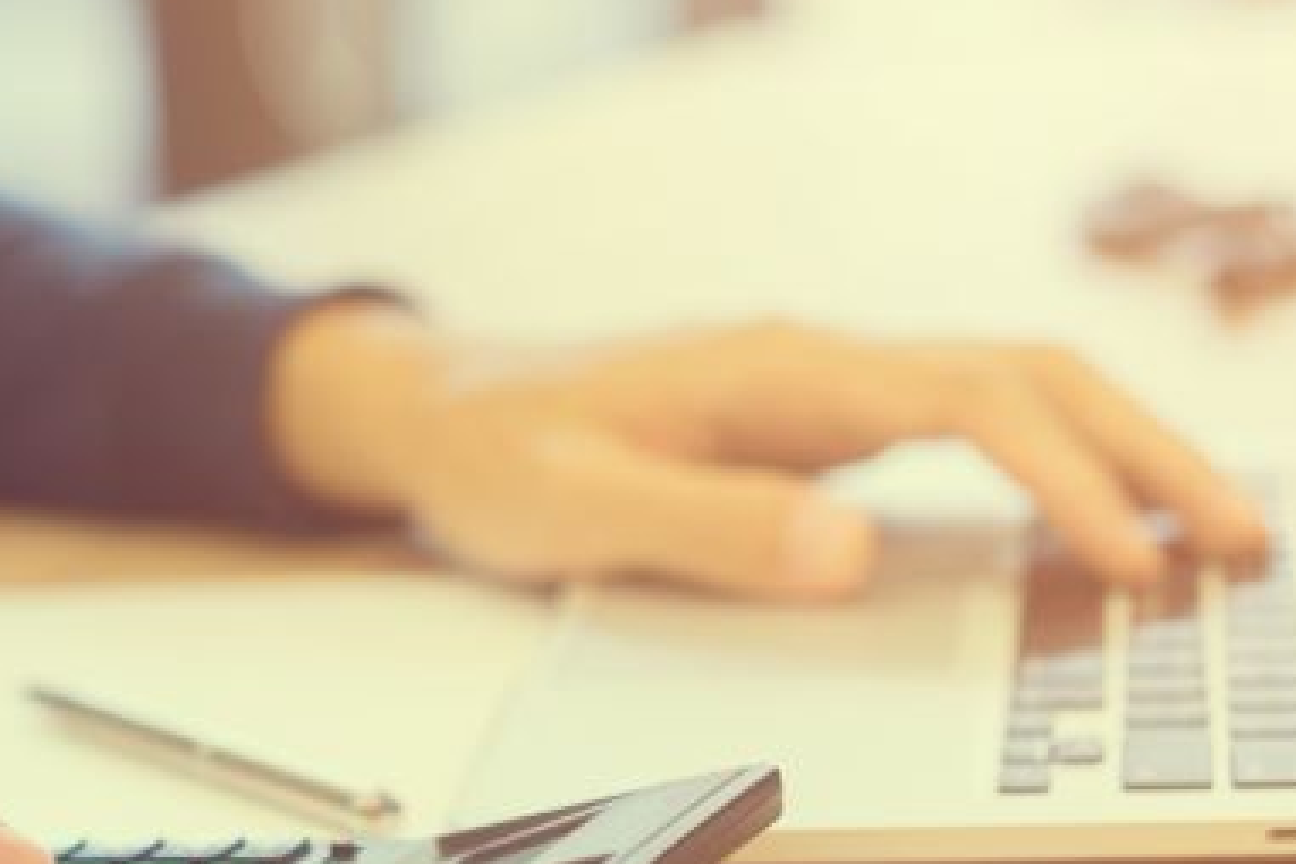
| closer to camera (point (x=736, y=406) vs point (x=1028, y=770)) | Point (x=1028, y=770) |
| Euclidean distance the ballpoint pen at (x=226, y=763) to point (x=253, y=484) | 0.183 m |
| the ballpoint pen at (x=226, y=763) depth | 0.929 m |
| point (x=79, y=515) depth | 1.154 m |
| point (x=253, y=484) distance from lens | 1.107 m |
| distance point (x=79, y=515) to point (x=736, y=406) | 0.178 m |
